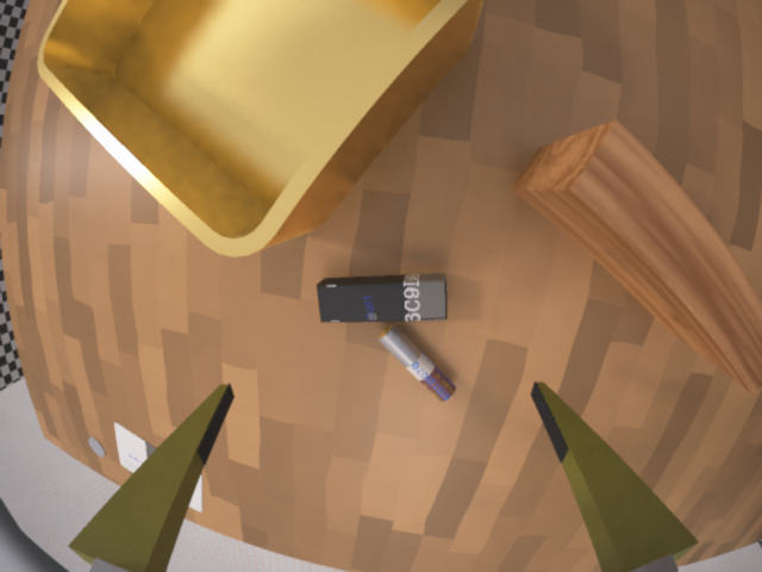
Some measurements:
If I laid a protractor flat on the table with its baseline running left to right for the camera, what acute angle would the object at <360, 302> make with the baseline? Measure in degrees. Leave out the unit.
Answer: 4
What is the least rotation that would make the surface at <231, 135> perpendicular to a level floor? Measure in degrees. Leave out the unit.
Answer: 90
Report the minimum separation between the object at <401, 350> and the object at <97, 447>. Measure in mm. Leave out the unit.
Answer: 277
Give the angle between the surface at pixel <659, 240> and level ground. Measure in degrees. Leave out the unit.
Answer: 0
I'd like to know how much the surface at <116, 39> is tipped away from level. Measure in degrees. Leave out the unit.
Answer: 90
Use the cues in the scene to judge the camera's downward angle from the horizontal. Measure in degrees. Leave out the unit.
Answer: 74
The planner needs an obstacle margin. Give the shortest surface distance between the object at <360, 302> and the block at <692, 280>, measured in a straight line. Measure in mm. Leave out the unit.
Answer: 47
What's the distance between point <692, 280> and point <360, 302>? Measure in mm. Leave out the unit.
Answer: 125
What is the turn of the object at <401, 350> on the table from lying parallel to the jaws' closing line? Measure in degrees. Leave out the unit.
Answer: 47
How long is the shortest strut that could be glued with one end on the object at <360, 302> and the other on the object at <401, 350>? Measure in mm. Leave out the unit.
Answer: 5
